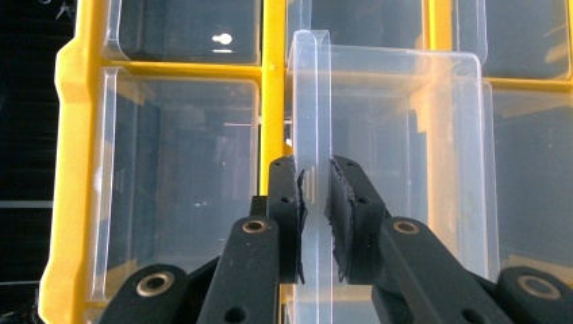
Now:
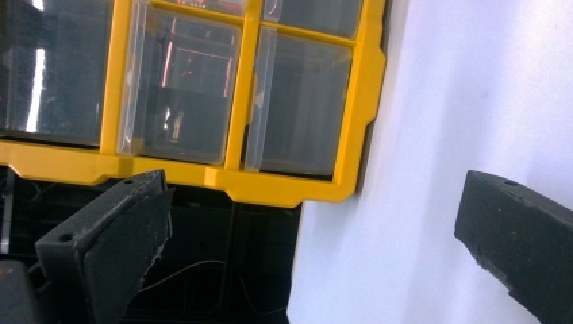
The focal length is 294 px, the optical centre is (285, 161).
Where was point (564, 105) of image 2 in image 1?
out of view
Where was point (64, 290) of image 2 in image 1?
on the gripper
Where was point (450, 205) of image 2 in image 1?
out of view
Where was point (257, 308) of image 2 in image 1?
out of view
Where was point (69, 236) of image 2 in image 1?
on the gripper
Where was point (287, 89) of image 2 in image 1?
out of view
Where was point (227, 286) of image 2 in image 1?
out of view
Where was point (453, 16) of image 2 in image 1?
out of view
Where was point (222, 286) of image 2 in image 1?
out of view
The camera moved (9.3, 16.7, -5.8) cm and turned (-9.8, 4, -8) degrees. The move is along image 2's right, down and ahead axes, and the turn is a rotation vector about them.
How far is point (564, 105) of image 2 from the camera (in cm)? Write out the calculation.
Same point in image 1: out of view, so can't triangulate
Depth by eye: about 10.6 cm
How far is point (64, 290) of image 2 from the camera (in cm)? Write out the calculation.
Same point in image 1: it moves with the camera, so can't triangulate
Depth by eye: about 5.5 cm
